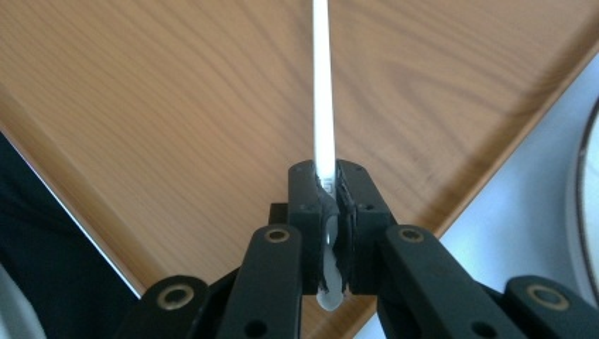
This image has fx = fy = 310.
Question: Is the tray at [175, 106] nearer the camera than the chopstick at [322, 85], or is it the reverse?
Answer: Closer: the chopstick

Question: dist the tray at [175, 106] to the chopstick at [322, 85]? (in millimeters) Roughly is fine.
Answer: About 76mm apart.

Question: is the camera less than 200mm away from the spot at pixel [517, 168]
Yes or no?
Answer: yes

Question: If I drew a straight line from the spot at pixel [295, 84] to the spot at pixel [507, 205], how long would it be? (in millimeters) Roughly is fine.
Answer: 106mm

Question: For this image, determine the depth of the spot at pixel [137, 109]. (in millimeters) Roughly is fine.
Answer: The depth is 148mm.

